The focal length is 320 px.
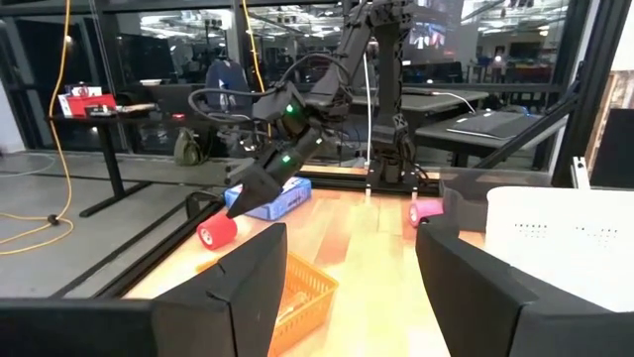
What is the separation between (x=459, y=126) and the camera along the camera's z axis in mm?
1214

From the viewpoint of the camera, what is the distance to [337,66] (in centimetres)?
54.3

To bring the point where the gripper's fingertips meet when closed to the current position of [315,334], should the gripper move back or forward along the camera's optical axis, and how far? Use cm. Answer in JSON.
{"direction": "forward", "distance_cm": 29.3}

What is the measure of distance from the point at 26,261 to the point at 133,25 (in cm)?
262.4

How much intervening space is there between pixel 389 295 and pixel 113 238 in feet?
7.61

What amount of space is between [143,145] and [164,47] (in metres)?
1.20

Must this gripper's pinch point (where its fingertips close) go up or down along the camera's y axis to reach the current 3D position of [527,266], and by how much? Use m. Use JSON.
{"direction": "down", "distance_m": 0.043}

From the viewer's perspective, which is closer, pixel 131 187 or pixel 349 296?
pixel 349 296

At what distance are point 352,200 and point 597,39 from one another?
1.919 ft

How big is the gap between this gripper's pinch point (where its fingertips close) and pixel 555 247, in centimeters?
20.4

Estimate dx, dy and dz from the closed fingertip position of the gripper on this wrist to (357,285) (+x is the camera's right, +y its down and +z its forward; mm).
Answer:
(47, 139, 384)

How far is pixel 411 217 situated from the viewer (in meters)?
0.67

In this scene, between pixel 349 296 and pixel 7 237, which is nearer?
pixel 349 296

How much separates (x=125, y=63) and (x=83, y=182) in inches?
54.22

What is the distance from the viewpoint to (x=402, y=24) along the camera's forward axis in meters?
0.61

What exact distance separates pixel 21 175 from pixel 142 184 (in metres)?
1.59

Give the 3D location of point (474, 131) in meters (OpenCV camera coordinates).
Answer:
(0.546, -0.180, 1.129)

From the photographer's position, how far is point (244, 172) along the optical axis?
0.52 meters

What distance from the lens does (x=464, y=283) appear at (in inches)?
2.99

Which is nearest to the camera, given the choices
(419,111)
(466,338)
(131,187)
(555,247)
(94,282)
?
(466,338)

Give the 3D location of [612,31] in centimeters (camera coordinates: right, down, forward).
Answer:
(54.3, -28.0, 58.9)

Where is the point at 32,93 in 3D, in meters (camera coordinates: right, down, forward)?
(-3.361, -1.036, 3.708)

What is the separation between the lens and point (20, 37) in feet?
11.58

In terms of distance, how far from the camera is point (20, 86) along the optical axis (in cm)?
368.2

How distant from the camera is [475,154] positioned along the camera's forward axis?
1054 mm

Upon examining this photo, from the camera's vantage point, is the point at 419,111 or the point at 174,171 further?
the point at 174,171

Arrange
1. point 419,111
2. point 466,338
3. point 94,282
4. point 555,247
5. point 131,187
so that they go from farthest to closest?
point 131,187 → point 94,282 → point 419,111 → point 555,247 → point 466,338
